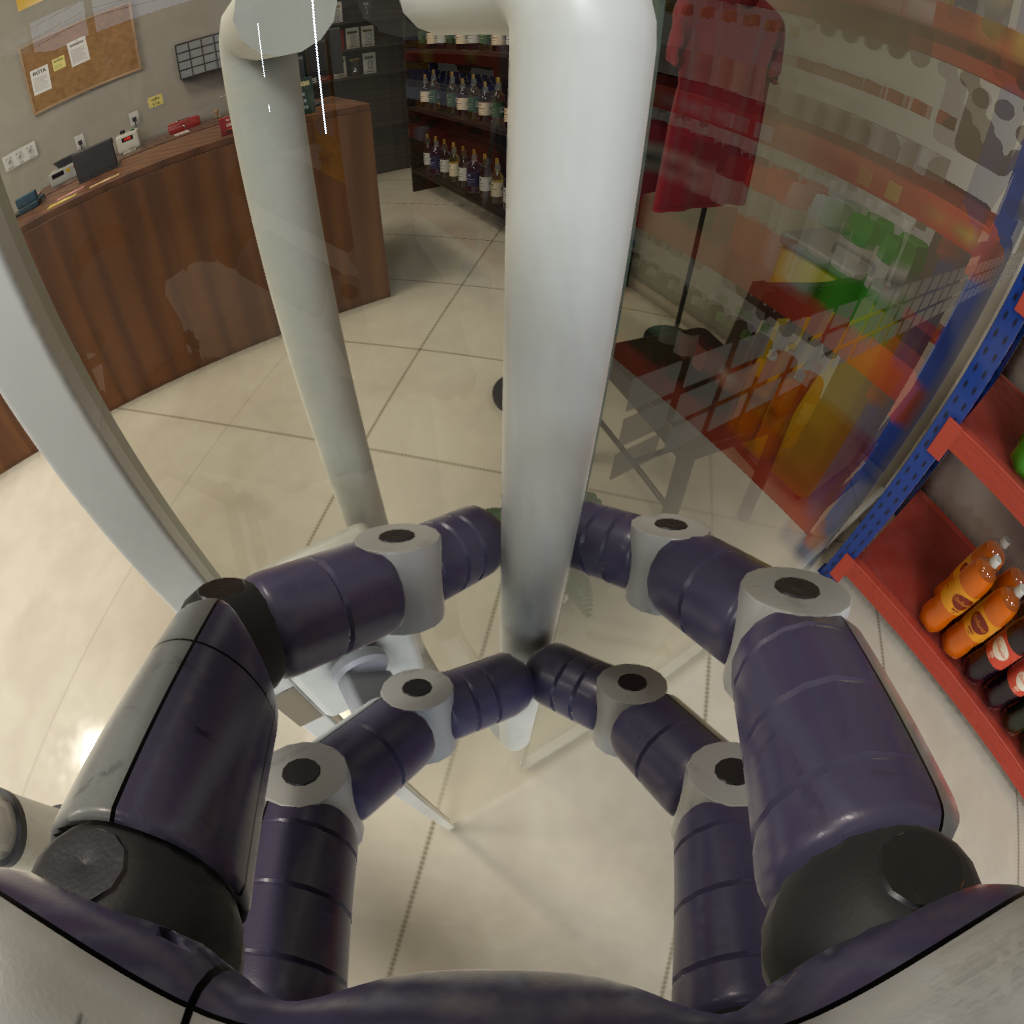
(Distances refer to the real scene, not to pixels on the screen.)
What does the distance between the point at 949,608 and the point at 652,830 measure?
1036 millimetres

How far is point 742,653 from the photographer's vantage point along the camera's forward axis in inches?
4.01

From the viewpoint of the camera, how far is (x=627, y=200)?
7.8 cm

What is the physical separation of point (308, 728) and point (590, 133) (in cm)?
32.0

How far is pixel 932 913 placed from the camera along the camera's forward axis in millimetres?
29

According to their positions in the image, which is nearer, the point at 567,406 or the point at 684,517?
the point at 567,406

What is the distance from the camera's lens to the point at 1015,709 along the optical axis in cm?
97.9

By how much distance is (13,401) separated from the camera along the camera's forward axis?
0.273 ft

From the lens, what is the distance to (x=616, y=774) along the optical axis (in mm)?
1176

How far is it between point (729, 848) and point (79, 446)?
190 millimetres

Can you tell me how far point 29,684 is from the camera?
3.861 feet

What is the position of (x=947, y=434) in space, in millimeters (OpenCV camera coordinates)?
(1055, -188, 969)

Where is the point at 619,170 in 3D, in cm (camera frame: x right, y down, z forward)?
(1.7, -5.6, 7.2)

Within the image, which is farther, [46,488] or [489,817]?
[46,488]

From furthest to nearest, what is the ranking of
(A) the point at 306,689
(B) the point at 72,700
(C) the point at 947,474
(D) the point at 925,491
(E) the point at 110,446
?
(D) the point at 925,491 > (C) the point at 947,474 > (B) the point at 72,700 > (A) the point at 306,689 > (E) the point at 110,446

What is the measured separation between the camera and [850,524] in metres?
1.648

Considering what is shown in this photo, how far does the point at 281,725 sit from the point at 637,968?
107.3 centimetres

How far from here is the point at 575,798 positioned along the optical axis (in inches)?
44.88

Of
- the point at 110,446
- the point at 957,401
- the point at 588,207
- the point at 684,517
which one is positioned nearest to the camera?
the point at 588,207

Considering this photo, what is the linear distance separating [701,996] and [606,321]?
13.8 centimetres

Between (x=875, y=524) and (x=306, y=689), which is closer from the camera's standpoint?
(x=306, y=689)

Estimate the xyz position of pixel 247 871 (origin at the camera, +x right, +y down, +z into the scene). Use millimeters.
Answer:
(-37, 50, 55)

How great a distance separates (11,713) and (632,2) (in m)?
2.119
